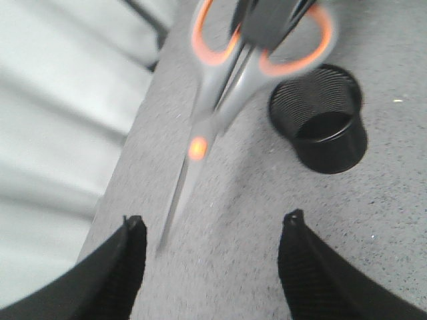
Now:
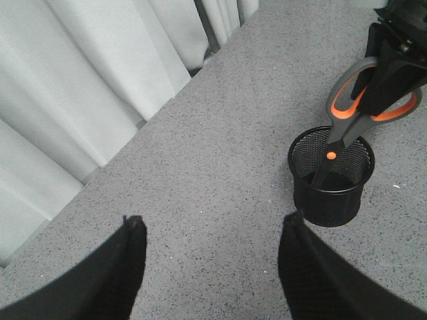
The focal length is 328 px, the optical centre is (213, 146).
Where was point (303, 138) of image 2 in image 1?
[278, 93]
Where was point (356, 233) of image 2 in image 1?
[374, 167]
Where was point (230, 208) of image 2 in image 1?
[238, 190]
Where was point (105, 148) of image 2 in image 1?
[95, 180]
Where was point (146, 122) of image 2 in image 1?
[126, 136]
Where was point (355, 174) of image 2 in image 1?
[350, 106]
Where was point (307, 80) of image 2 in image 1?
hidden
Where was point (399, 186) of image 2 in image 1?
[401, 99]
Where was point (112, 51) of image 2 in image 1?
[56, 83]
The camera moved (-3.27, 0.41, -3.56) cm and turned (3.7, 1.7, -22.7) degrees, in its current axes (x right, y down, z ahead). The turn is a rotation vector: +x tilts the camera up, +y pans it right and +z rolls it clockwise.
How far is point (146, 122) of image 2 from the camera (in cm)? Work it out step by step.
In image 1: (126, 136)
Lens distortion: small
With the camera's turn undone = (126, 136) rotated by (-3.7, -1.7, 22.7) degrees = (123, 122)
Shift in x = 123 - 146 = -23 px
Pixels from centre = 123 - 213 = -90 px
Depth = (focal length * move right - pixels from centre * move ahead) / shift = (328 * (-3.27) - (-90) * (-3.56)) / (-23) = (-1072.56 - 320.4) / (-23) = -1392.96 / (-23) = 60.6 cm
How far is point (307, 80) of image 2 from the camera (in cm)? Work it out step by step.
In image 1: hidden, so can't triangulate
Estimated depth ≈ 56.9 cm
